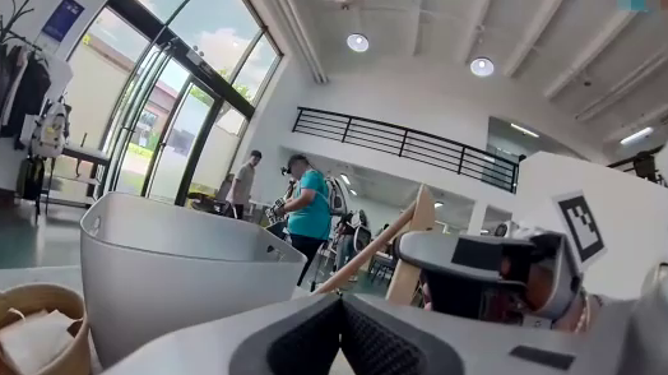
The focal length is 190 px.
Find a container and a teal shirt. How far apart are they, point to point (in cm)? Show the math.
Container: at (163, 268), depth ~ 17.5 cm
Teal shirt: at (314, 220), depth ~ 181.0 cm
Gap in the image plane ~ 13.1 cm
Depth gap = 181.0 - 17.5 = 163.5 cm
Straight-line distance = sqrt(gap in the image plane**2 + depth gap**2) = sqrt(13.1**2 + 163.5**2) = 164.0 cm
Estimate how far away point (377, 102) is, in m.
4.870
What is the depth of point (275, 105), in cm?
441.2
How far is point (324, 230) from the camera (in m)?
1.867
